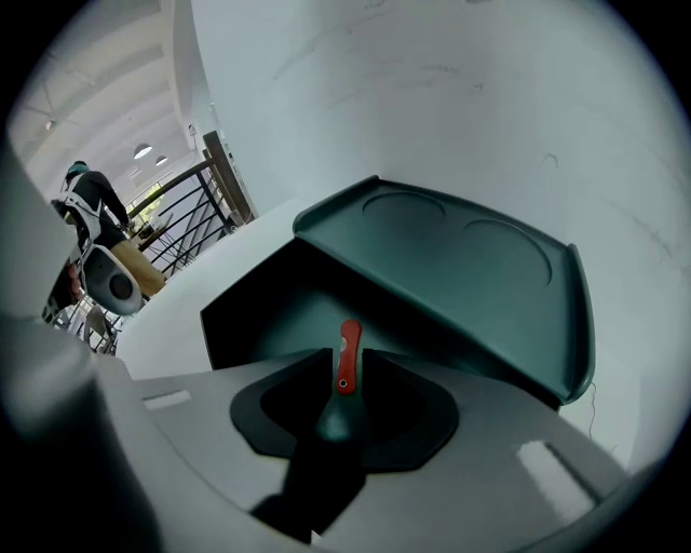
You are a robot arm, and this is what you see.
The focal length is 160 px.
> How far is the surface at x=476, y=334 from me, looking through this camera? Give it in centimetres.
The camera is 7.0 centimetres from the surface at x=476, y=334.
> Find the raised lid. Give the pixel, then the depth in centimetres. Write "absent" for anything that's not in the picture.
x=463, y=270, 9.5 centimetres
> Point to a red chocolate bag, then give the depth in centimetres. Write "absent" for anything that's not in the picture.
absent
